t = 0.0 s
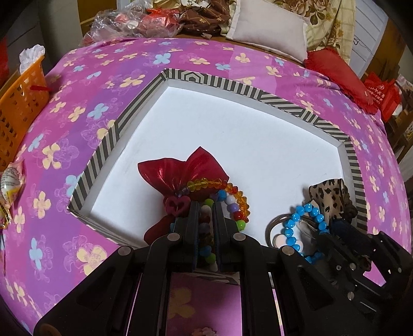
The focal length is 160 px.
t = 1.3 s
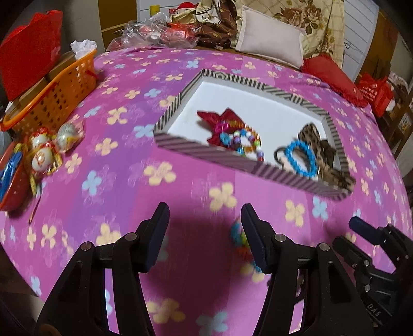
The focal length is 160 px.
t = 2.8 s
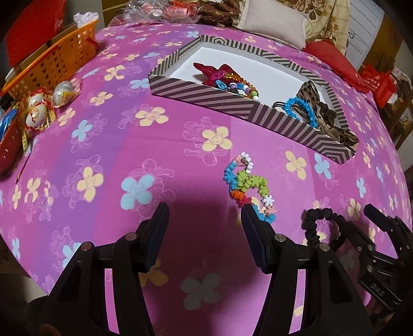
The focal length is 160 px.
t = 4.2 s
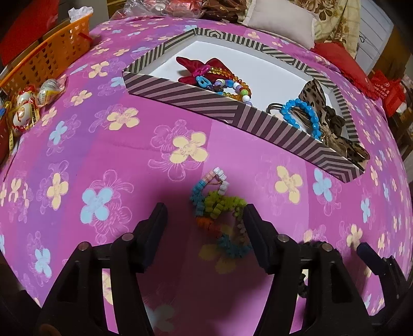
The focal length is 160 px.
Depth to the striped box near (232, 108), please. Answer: 14.5 centimeters
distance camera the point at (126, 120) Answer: 16.2 centimeters
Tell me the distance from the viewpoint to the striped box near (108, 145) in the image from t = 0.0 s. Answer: 14.2 centimeters
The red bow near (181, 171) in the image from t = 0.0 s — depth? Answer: 14.0 centimeters
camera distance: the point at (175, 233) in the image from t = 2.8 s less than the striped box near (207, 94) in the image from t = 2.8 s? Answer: yes
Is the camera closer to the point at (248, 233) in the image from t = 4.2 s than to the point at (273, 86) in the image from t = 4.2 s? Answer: yes
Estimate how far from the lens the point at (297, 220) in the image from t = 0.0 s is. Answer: 13.6 centimeters
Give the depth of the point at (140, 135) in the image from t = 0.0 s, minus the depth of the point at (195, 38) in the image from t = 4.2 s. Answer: -8.0 centimeters
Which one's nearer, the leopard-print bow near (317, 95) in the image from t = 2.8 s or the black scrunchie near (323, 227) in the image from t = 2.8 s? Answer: the black scrunchie
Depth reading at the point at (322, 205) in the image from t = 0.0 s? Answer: 13.0 centimeters
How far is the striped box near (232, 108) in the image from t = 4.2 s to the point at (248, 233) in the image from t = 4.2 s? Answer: 11.2 centimeters
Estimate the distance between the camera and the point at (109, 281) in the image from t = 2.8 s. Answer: 10.3 centimeters
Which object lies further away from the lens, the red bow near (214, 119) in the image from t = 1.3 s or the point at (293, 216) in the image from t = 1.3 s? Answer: the red bow near (214, 119) in the image from t = 1.3 s
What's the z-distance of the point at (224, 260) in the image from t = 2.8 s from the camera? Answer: 12.7 centimeters
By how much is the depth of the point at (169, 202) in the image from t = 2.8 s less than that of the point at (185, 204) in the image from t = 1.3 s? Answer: 4.6 centimeters
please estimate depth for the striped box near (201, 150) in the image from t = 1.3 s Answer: 20.7 centimeters
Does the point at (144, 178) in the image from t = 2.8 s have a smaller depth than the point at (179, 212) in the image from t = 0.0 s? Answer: no
